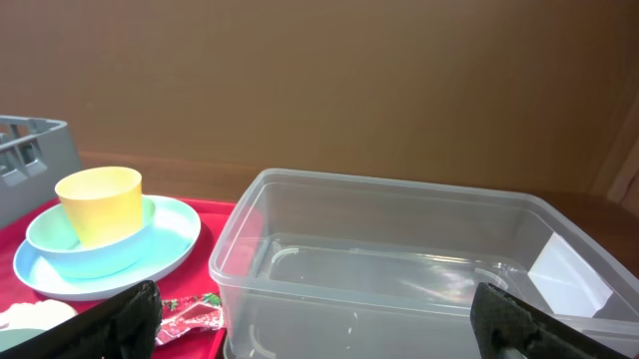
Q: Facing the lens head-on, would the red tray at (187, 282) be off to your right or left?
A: right
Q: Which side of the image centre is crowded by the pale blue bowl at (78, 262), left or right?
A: left
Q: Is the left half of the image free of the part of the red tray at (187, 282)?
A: no
